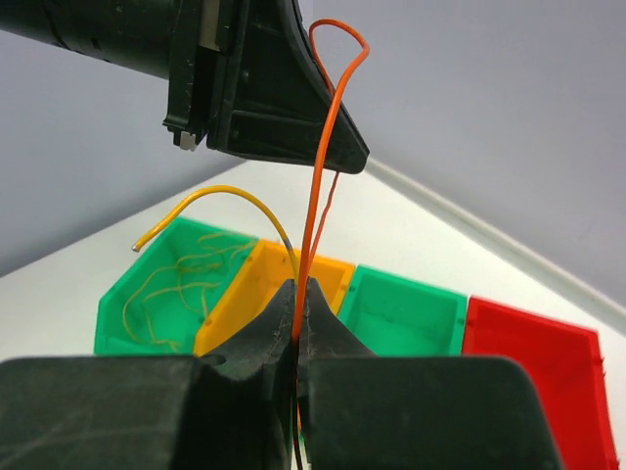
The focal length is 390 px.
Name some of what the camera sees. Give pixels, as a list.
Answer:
- thin yellow wire (219, 188)

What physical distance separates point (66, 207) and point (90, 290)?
0.143 metres

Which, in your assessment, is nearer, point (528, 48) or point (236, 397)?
point (236, 397)

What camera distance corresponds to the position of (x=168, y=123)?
177mm

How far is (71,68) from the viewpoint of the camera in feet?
1.557

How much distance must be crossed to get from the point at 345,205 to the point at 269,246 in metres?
0.205

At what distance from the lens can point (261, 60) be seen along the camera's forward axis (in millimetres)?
178

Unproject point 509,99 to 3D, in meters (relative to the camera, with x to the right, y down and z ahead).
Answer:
(0.237, -0.169, 0.468)

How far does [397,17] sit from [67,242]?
0.590 metres

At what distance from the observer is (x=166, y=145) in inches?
24.11

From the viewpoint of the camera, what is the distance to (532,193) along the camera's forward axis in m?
0.505

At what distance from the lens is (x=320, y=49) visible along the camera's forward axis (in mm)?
679

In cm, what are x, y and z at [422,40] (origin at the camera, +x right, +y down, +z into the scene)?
(14.5, -26.7, 52.0)

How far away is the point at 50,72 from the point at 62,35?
368mm

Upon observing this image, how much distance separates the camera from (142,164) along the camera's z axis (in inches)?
23.74

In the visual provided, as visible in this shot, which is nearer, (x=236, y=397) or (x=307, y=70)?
(x=236, y=397)

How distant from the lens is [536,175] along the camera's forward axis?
0.489 meters

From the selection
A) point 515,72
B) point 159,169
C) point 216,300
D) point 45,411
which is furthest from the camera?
point 159,169
